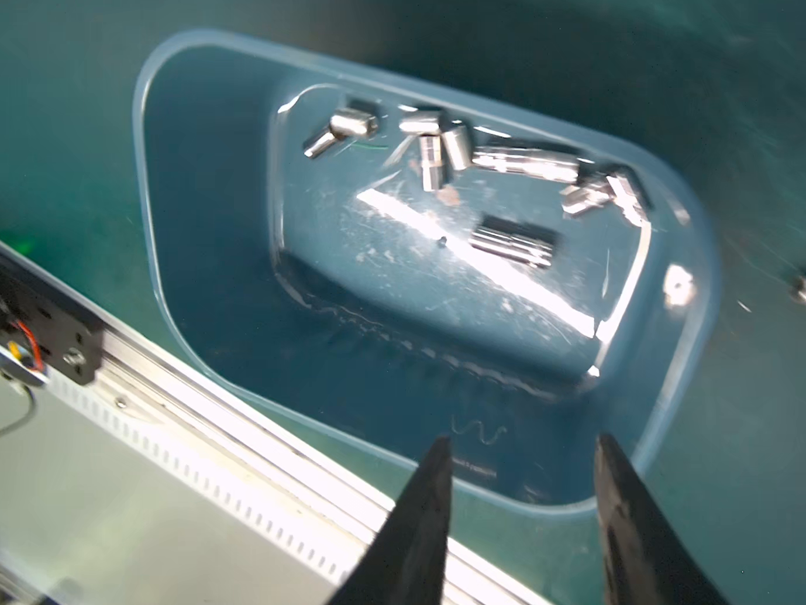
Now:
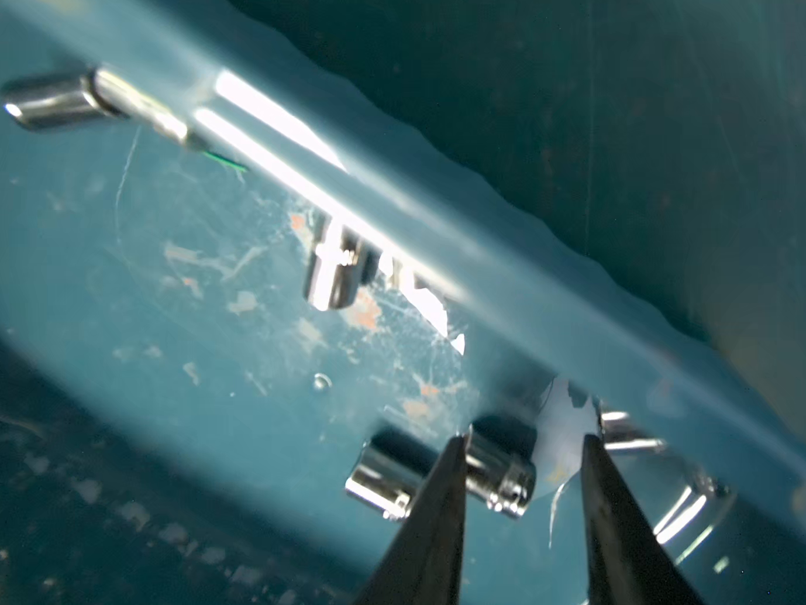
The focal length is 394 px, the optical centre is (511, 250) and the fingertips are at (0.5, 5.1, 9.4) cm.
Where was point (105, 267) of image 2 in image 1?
[345, 215]
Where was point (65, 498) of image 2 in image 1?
[358, 332]
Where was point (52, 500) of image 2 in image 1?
[353, 333]
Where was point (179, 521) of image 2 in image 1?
[402, 335]
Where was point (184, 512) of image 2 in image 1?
[402, 331]
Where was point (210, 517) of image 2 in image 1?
[413, 331]
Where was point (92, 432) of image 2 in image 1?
[357, 302]
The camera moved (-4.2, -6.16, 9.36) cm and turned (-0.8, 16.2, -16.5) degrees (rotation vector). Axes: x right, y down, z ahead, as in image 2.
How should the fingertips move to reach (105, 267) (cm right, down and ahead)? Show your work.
Match in image 1: (345, 215)
Lens distortion: small
Without the rotation = (345, 215) rotated by (0.8, -16.2, 16.5) degrees = (215, 131)
Disparity in y = 131 - 267 = -136 px
Pixels from centre = 131 - 250 = -119 px
Depth = (focal length × move down - pixels from centre × move ahead) / disparity = (394 × (-6.16) - (-119) × 9.36) / (-136) = (-2427.04 - (-1113.84)) / (-136) = -1313.2 / (-136) = 9.7 cm
Right of the camera = (x - centre x) × depth / focal length = (105 - 511) × 9.7 / 394 = -10.0 cm
Down from the camera = (y - centre y) × depth / focal length = (267 - 250) × 9.7 / 394 = 0.4 cm
Offset = (right, down, depth) - fingertips = (-10.0, 0.4, 9.7) - (0.5, 5.1, 9.4) = (-10.5, -4.7, 0.3) cm
Would the fingertips close on that exact spot? no
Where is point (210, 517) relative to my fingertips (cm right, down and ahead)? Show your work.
Match in image 1: (413, 331)
Lens distortion: small
Without the rotation = (413, 331) rotated by (0.8, -16.2, 16.5) degrees = (262, 283)
Disparity in y = 283 - 517 = -234 px
Pixels from centre = 283 - 250 = 33 px
Depth = (focal length × move down - pixels from centre × move ahead) / disparity = (394 × (-6.16) - 33 × 9.36) / (-234) = (-2427.04 - 308.88) / (-234) = -2735.92 / (-234) = 11.7 cm
Right of the camera ≈ -9.0 cm
Down from the camera ≈ 7.4 cm
Offset = (right, down, depth) - fingertips = (-9.0, 7.4, 11.7) - (0.5, 5.1, 9.4) = (-9.5, 2.3, 2.3) cm
Would the fingertips close on that exact spot? no
